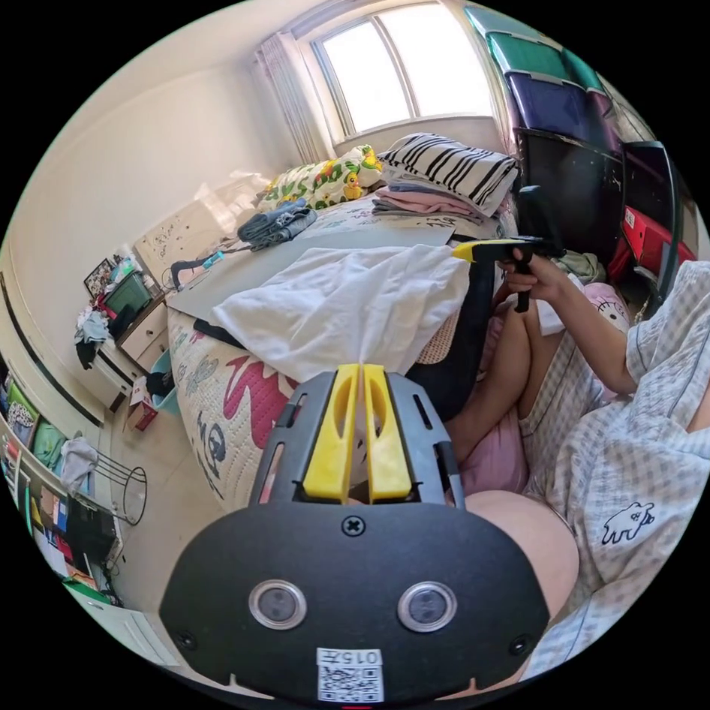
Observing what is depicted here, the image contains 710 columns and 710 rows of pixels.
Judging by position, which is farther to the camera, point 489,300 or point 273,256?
point 273,256

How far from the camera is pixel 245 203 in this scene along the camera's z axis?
221.4 cm

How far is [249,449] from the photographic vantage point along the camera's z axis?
220 millimetres

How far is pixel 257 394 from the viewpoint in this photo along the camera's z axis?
0.26 metres

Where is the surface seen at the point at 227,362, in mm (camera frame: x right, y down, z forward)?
(-235, 13, 348)

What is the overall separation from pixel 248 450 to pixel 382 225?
79.1cm

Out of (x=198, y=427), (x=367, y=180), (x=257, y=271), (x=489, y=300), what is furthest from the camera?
(x=367, y=180)

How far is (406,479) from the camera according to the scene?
6.2cm

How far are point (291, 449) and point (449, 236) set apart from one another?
58.5cm

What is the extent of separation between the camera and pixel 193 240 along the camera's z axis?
1.89m

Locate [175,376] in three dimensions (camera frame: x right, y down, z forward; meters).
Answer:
(-0.498, 0.056, 0.455)

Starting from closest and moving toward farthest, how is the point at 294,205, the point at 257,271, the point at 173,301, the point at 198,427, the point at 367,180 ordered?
the point at 198,427
the point at 257,271
the point at 294,205
the point at 173,301
the point at 367,180

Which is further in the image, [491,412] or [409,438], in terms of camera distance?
[491,412]

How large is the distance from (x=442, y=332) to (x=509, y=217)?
1.06 m

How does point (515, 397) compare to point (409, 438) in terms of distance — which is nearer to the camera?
point (409, 438)

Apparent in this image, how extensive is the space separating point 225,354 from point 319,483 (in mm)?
401

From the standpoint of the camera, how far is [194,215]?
180.9 centimetres

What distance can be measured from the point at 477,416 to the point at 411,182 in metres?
0.89

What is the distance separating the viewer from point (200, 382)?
1.117ft

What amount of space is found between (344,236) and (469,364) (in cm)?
60.9

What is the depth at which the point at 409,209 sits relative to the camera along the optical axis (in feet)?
2.35

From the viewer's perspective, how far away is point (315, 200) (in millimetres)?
1537

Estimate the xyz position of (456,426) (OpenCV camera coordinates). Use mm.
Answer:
(320, 224, 592)
